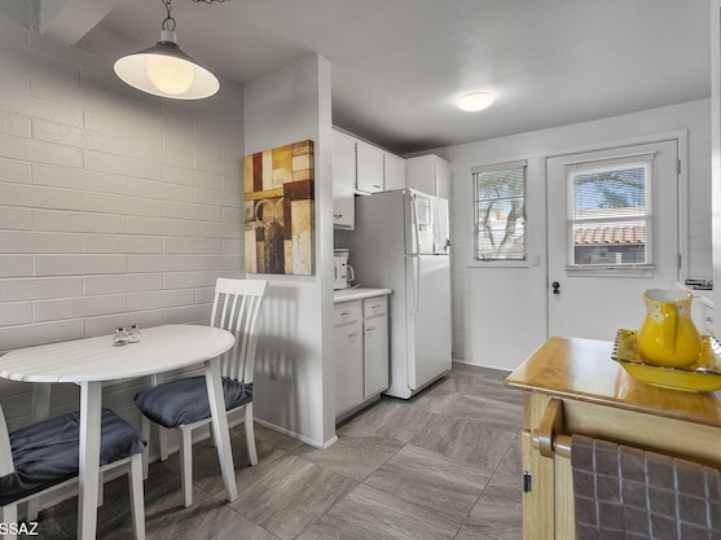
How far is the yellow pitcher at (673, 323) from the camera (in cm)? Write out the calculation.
Endpoints: (669, 288), (669, 367)
True size ≈ 17.7 cm
Size in pixels = 367 - 288 = 79 px
Focal length ≈ 370 px
Distance from the camera = focal length × true size / size in pixels = 370 × 17.7 / 79 = 82.9 cm
